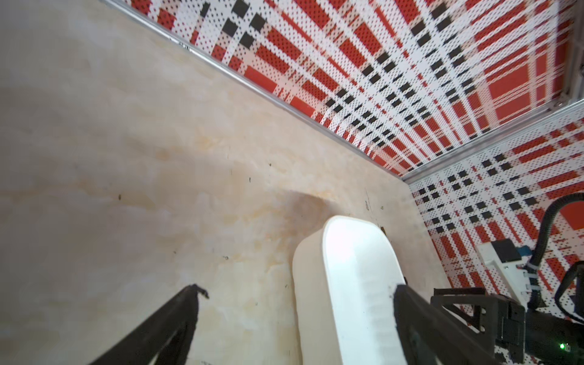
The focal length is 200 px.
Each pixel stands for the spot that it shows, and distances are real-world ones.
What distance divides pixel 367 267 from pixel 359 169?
29.7 cm

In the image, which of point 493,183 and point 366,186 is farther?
point 493,183

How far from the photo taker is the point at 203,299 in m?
0.17

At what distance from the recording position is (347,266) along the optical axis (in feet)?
1.03

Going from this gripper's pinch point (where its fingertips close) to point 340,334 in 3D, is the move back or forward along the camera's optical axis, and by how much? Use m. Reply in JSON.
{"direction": "forward", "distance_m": 0.074}

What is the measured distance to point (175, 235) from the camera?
18.5 cm

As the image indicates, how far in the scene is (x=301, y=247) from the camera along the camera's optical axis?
239 millimetres

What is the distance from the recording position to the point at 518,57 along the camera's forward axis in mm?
435

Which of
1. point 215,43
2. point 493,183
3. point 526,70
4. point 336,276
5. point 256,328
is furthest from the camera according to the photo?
point 493,183

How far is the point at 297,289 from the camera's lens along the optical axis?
0.23 metres

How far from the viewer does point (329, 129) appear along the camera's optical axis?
1.741 ft

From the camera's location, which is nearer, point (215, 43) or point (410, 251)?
point (215, 43)

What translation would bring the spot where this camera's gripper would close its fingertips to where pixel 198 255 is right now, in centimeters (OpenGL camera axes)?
(-8.7, -1.5, -9.4)

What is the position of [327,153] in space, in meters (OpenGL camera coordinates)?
(0.081, 0.058, -0.473)

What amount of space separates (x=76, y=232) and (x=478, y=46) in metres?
0.65

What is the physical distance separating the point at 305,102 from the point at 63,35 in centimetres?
36.4

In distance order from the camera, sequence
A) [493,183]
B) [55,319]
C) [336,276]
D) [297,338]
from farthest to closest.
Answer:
[493,183]
[336,276]
[297,338]
[55,319]

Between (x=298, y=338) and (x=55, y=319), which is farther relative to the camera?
(x=298, y=338)

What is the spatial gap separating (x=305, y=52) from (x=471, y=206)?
27.53 inches

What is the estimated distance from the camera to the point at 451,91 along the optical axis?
0.49m

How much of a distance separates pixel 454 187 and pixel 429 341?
2.713ft

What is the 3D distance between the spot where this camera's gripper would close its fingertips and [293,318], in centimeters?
15.6

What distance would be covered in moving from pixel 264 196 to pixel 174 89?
0.17m

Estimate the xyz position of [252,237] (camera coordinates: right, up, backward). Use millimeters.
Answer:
(-46, -61, -236)

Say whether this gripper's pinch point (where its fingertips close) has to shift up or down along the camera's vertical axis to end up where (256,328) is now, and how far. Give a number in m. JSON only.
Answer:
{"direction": "down", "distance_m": 0.081}

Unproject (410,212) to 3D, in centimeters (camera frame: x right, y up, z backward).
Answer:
(38.1, -9.8, -65.8)

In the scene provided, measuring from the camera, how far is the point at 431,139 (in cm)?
63.2
